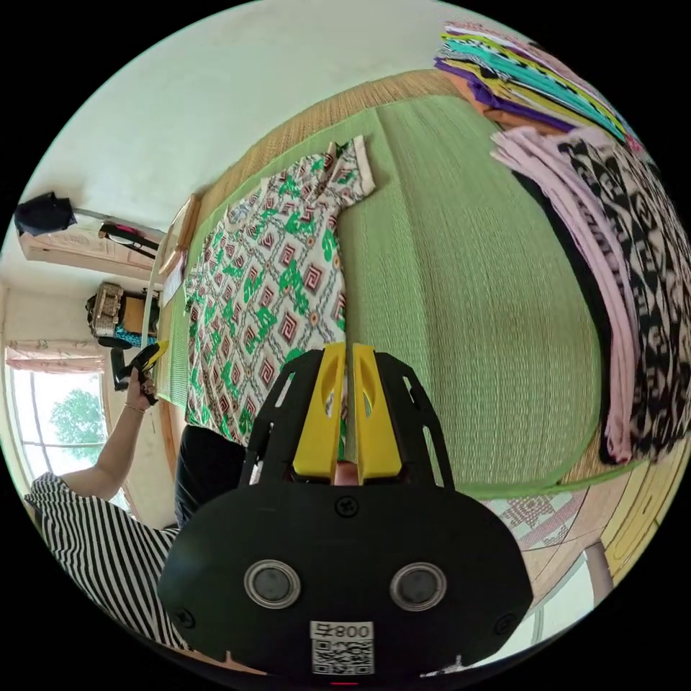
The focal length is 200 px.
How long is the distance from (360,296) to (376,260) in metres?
0.06

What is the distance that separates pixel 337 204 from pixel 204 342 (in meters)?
0.51

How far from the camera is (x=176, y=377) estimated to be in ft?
2.10

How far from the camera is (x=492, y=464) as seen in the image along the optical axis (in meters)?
0.18

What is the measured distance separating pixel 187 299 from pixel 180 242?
1.159 ft

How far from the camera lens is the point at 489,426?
0.626 feet

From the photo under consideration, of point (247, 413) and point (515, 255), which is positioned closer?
point (515, 255)

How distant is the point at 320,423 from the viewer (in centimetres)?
7.3

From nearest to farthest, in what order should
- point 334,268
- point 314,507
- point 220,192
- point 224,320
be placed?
point 314,507
point 334,268
point 224,320
point 220,192

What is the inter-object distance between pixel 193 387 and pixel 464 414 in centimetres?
68.7

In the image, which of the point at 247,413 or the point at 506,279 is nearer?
the point at 506,279

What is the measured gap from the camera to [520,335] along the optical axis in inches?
7.12

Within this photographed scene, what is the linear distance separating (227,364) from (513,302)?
54.7cm

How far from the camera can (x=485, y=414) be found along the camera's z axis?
195mm

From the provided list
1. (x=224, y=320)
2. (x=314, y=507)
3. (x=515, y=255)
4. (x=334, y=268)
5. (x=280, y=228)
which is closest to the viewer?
(x=314, y=507)

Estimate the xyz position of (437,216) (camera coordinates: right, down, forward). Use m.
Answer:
(0.124, -0.188, 0.229)

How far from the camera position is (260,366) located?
1.196 feet

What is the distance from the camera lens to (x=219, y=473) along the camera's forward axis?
0.41m

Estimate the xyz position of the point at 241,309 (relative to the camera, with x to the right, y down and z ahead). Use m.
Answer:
(-0.244, -0.093, 0.416)

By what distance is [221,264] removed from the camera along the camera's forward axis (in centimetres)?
49.4

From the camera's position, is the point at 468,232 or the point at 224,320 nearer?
the point at 468,232

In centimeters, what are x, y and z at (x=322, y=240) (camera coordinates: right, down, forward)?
(-4.5, -18.7, 31.1)

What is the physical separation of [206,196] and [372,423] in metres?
1.26
